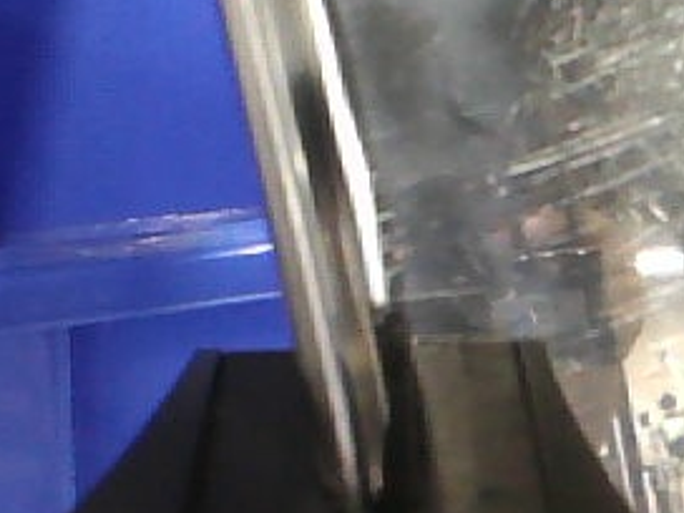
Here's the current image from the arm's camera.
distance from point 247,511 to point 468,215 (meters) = 0.066
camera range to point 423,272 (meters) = 0.149
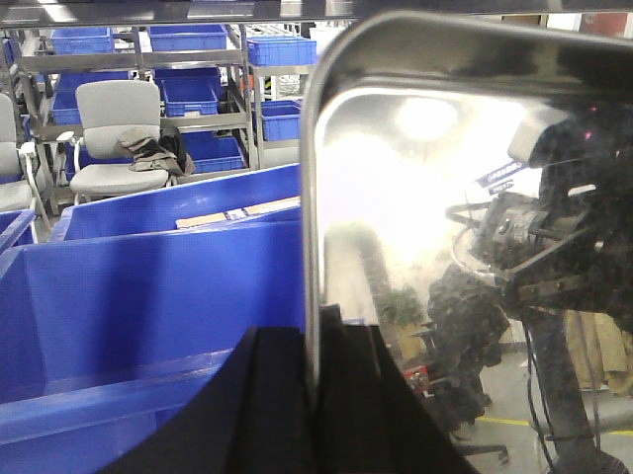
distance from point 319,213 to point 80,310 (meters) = 0.498
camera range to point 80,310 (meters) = 0.566
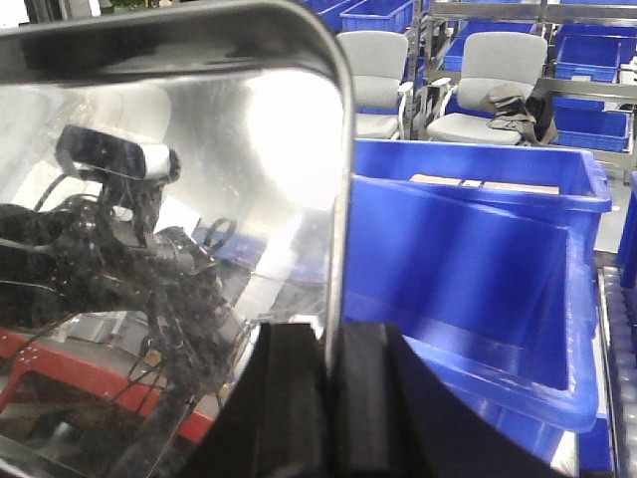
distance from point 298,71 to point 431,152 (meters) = 0.593
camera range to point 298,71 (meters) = 0.183
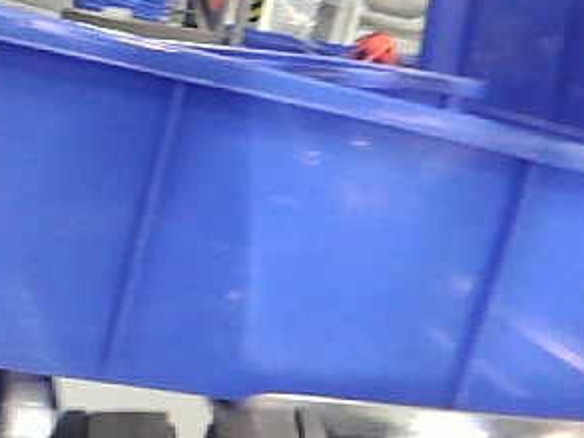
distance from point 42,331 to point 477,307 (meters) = 0.239
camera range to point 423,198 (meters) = 0.532
